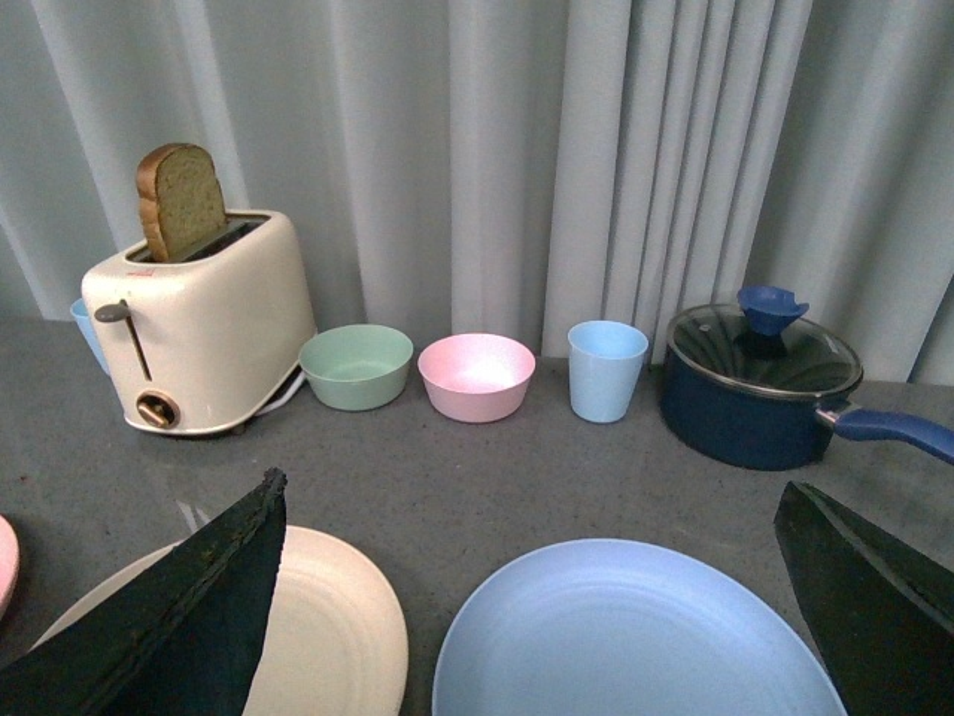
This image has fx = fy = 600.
| the light blue plate at (594,627) lateral offset from the fingertips (centimetres) | right by 6.7 |
| the cream plate at (336,640) left-right relation to gripper | left |
| forward end effector travel left to the light blue plate at (594,627) (centimetres) | 17.2 |
